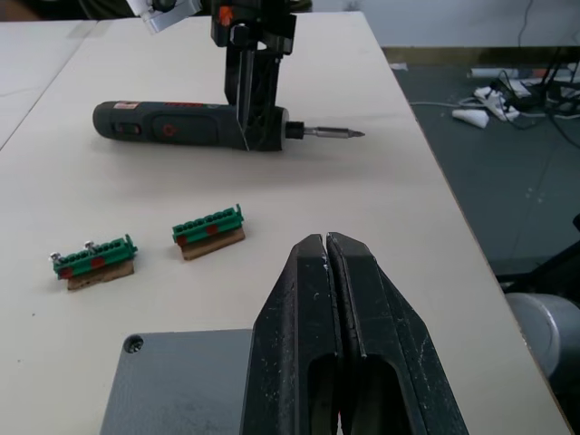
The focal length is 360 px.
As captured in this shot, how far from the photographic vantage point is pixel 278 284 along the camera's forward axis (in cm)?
7.5

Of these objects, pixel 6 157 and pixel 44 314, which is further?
pixel 6 157

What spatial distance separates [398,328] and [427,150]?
0.865 feet

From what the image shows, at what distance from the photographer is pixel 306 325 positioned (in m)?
0.06

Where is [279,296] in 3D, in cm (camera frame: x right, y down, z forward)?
(-0.2, 1.6, 7.1)

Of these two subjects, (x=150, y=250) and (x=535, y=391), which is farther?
(x=150, y=250)

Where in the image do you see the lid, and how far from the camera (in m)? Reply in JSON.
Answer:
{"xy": [177, 381], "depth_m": 0.129}

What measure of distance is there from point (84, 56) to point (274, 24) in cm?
33.4

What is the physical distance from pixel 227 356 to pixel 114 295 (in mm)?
115

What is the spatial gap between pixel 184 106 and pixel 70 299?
0.16 meters

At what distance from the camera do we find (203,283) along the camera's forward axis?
0.718 ft

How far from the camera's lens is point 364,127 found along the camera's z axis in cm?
31.6

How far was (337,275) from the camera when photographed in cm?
7.3

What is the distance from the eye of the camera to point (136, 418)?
122 millimetres

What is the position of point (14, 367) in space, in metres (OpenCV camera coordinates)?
(-0.146, 0.079, 0.184)

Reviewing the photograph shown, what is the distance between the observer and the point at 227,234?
0.778 ft

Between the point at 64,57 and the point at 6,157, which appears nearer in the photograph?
the point at 6,157

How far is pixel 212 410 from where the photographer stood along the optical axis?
0.402 feet
